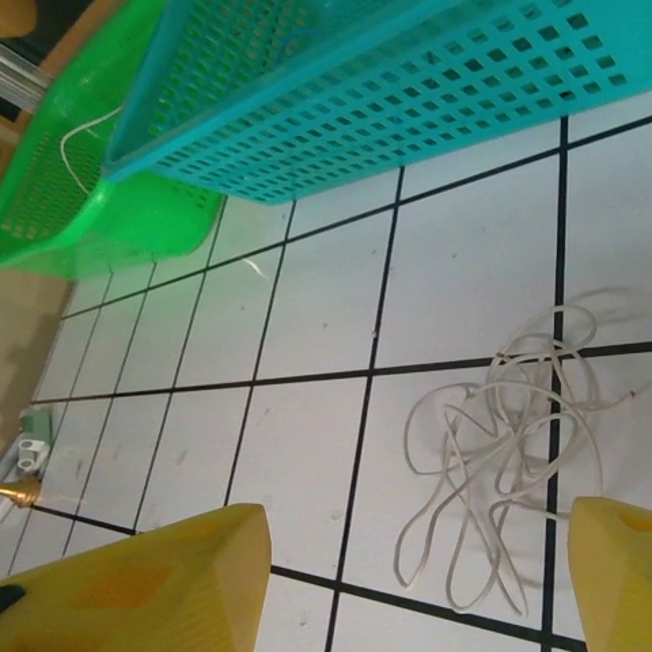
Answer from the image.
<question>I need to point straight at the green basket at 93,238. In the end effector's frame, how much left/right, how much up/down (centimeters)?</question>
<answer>You'd move 23.6 centimeters to the left and 4.3 centimeters down.</answer>
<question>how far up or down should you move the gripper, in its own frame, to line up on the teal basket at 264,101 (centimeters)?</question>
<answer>The TCP, moving up or down in the gripper frame to center on the teal basket at 264,101, needs to go 5.9 centimeters up.</answer>
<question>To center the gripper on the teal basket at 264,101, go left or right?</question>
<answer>Left, as far as I can tell.</answer>
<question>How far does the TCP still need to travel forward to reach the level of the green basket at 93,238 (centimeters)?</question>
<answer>Close to 31.8 centimeters.</answer>
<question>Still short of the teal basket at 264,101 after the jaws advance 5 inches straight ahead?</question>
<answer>yes</answer>
